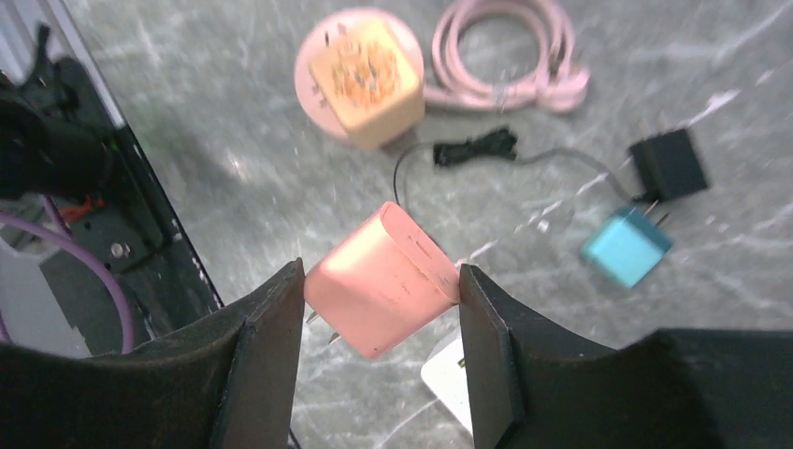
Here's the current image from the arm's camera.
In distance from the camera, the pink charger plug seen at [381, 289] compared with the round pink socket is closer.
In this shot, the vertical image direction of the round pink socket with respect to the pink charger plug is up.
